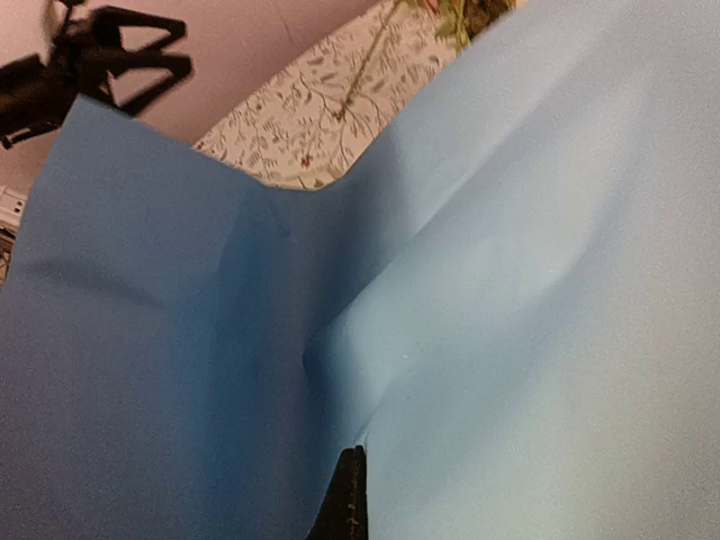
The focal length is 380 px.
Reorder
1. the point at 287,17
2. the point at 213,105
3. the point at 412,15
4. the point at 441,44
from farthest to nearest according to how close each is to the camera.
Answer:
the point at 213,105, the point at 287,17, the point at 412,15, the point at 441,44

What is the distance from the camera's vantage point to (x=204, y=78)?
0.579 metres

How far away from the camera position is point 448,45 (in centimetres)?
43.5

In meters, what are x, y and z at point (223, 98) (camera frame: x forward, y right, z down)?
(0.627, -0.254, -0.311)

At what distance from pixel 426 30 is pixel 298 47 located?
26.9 cm

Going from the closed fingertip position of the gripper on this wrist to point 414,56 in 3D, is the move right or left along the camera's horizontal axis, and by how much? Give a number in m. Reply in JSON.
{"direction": "right", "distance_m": 0.068}

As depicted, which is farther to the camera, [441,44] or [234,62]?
[234,62]

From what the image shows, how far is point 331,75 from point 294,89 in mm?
64

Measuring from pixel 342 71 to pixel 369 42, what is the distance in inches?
2.66

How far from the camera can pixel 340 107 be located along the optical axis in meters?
0.468

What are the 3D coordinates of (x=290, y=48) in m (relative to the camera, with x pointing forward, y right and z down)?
(0.616, -0.130, -0.400)

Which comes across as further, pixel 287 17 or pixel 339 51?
pixel 287 17

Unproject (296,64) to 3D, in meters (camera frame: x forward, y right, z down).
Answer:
(0.558, -0.106, -0.329)

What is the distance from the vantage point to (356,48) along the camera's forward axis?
1.674ft

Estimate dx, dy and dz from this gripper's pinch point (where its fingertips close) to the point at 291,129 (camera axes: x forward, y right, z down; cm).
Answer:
(39.7, -9.6, -23.9)

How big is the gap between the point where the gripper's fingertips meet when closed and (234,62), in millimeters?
681

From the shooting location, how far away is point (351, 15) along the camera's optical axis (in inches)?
24.07

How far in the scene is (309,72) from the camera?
532 millimetres

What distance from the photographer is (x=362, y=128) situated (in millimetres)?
434

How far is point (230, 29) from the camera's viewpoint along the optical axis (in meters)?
0.536

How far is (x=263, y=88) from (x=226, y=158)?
0.467 ft

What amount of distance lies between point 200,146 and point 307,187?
28.1cm

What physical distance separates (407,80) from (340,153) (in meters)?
0.130

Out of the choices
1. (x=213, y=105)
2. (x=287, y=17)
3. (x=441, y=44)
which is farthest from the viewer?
(x=213, y=105)

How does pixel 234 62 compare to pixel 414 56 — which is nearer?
pixel 414 56

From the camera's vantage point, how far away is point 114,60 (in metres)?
0.184
